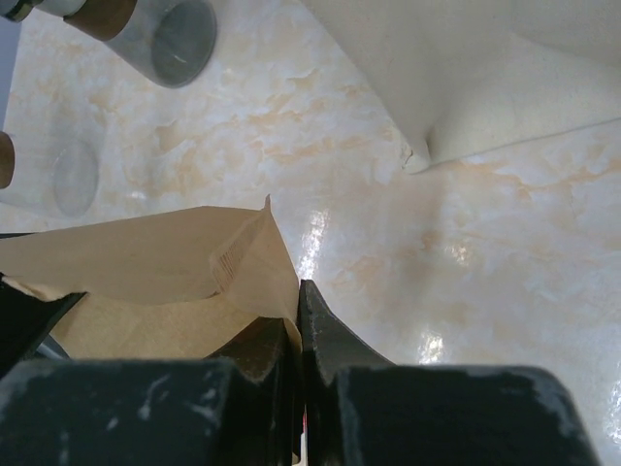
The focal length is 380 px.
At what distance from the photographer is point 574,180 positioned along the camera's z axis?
20.9 centimetres

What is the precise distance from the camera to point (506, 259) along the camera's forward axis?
0.223m

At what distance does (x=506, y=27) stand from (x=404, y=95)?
5.1 cm

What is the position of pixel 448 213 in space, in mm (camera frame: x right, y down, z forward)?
(88, -15, 240)

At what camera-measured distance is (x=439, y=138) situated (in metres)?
0.234

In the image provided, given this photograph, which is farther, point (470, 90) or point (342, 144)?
point (342, 144)

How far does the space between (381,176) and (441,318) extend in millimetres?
102

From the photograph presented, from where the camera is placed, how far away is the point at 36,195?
1.528ft

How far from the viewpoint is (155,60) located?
0.327m

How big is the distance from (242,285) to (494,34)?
0.161 meters

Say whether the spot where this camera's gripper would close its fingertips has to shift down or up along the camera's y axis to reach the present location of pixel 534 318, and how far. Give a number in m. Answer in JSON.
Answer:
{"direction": "down", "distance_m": 0.027}

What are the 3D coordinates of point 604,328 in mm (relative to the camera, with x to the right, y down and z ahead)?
(156, 49, 200)

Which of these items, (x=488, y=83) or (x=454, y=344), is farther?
(x=454, y=344)

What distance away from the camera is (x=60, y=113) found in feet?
1.478

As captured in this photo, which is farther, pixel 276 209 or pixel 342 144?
pixel 276 209

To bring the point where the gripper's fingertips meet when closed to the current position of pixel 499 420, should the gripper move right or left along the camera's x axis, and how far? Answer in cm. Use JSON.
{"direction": "right", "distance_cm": 1.9}

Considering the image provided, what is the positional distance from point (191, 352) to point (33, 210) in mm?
449

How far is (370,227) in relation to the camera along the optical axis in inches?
10.35

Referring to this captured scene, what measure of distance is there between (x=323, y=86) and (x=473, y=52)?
0.127 meters

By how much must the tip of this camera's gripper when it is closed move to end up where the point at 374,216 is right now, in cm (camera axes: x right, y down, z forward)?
(4.8, -3.3, 11.3)

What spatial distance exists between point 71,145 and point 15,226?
149 millimetres

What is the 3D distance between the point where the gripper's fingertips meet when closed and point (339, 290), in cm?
12.6

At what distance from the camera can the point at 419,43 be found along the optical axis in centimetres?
16.5

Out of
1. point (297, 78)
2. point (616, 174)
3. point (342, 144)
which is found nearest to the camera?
point (616, 174)

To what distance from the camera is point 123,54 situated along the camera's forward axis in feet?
1.028

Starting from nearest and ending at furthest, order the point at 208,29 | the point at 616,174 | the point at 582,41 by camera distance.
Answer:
the point at 582,41 < the point at 616,174 < the point at 208,29

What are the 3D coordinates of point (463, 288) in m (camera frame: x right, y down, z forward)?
(0.094, 0.032, 0.234)
